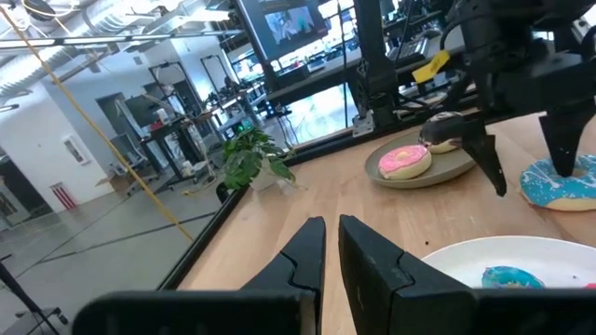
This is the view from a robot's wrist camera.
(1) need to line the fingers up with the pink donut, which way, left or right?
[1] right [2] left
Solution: [1] right
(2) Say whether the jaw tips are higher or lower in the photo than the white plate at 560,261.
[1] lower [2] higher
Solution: [2] higher
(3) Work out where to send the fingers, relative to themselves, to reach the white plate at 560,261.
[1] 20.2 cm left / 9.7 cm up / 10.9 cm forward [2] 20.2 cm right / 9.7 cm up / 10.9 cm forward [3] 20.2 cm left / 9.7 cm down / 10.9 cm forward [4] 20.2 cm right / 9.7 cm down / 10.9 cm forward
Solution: [4] 20.2 cm right / 9.7 cm down / 10.9 cm forward
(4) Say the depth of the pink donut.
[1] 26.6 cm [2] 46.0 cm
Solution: [2] 46.0 cm
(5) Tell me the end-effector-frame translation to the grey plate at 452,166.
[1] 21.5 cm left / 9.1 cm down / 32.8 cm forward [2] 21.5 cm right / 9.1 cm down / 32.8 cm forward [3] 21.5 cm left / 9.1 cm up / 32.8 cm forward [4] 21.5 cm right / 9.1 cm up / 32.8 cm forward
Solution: [2] 21.5 cm right / 9.1 cm down / 32.8 cm forward
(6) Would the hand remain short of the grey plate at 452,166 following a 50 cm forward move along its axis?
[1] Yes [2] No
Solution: [2] No
